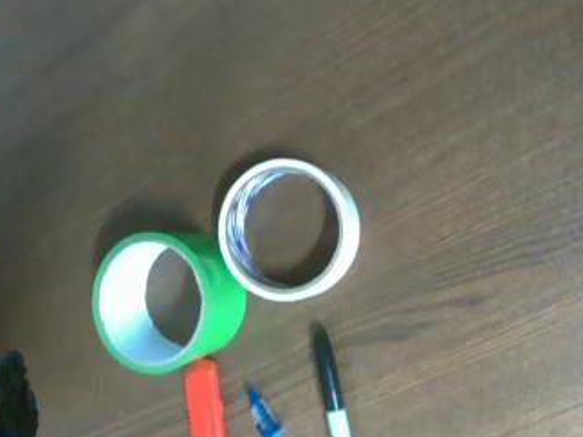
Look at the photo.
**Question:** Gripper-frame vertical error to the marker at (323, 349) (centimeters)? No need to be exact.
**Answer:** down by 19 cm

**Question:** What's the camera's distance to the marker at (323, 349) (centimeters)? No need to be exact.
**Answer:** 38 cm

